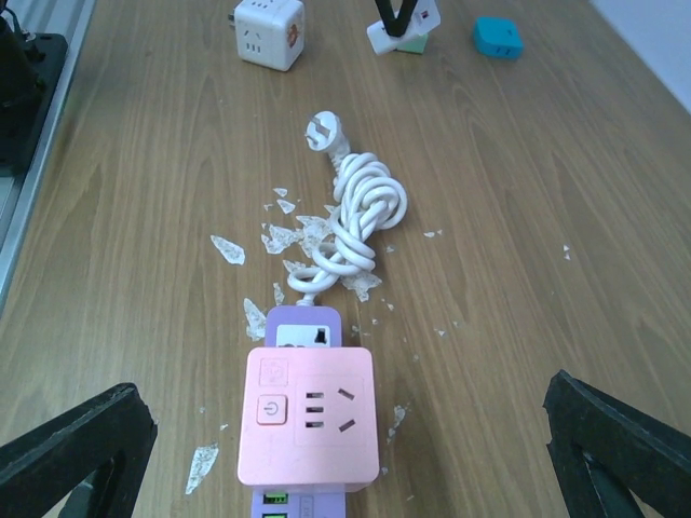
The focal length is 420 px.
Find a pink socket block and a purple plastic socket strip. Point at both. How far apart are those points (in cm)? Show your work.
Pink socket block: pixel (310, 396), depth: about 19.0 cm
Purple plastic socket strip: pixel (306, 313), depth: about 27.7 cm
Difference across the image: about 2.9 cm
Depth difference = 27.7 - 19.0 = 8.7 cm
Total distance = sqrt(difference across the image^2 + depth difference^2) = sqrt(2.9^2 + 8.7^2) = 9.2 cm
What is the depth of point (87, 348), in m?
0.279
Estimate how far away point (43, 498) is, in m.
0.063
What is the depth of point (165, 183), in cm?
36.2
